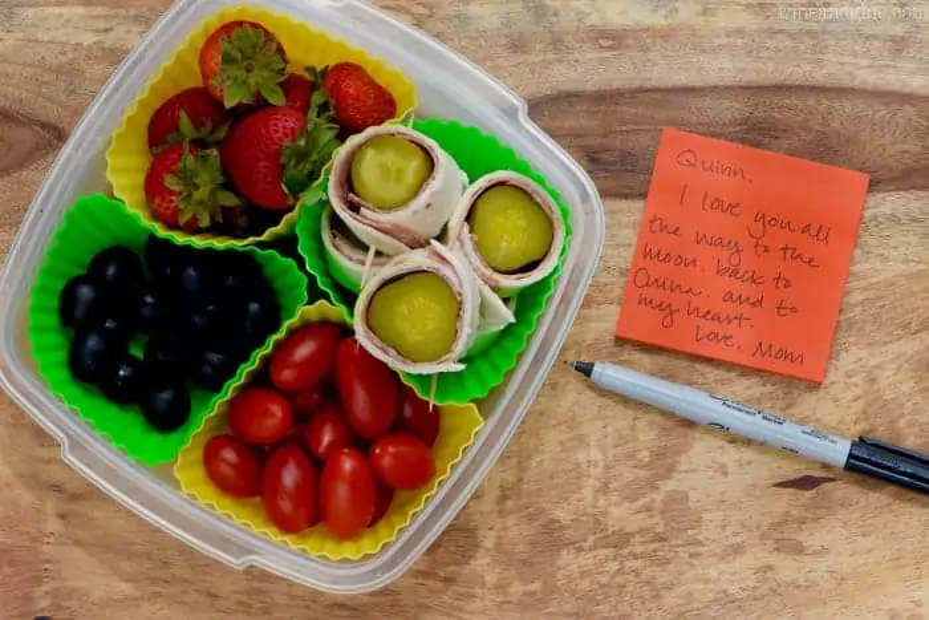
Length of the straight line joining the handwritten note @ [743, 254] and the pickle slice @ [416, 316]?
13.3 cm

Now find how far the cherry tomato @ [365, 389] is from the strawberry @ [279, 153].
8.2 cm

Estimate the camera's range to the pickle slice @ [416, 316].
51.9 cm

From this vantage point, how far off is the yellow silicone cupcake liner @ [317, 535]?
55.3 cm

